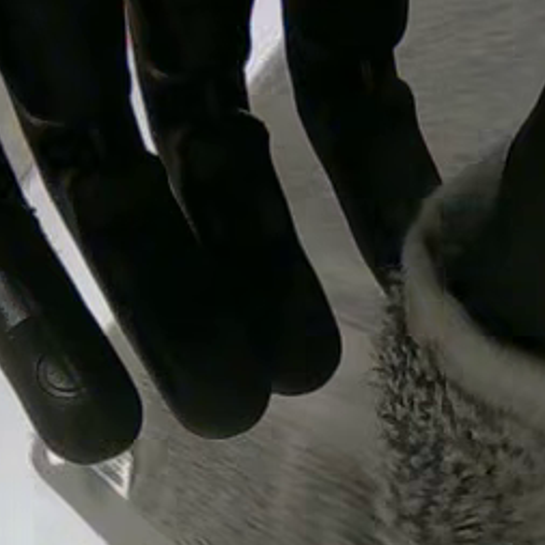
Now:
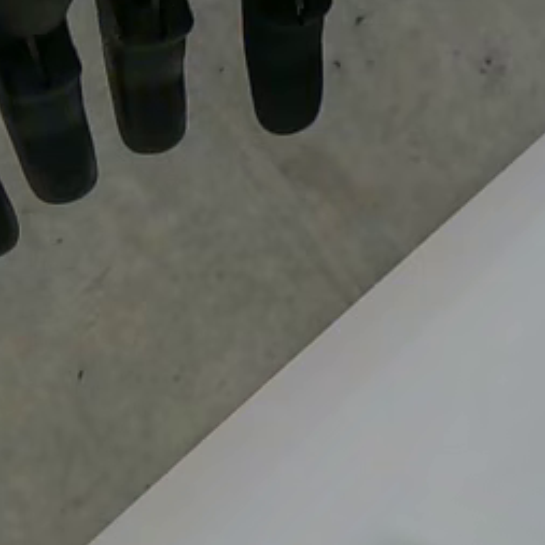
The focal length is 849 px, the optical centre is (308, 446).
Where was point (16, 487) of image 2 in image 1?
out of view
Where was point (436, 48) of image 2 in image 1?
out of view
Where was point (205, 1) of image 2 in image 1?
out of view
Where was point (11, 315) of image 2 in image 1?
out of view
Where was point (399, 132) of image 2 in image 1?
out of view
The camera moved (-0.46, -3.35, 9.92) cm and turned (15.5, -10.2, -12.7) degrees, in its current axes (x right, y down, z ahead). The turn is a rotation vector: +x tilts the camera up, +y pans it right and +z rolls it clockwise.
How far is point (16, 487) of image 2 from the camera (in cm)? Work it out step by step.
Match in image 1: out of view, so can't triangulate
Depth by eye ≈ 62.6 cm
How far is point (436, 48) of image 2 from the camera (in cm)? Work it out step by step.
Match in image 1: out of view, so can't triangulate
Depth by eye ≈ 68.3 cm
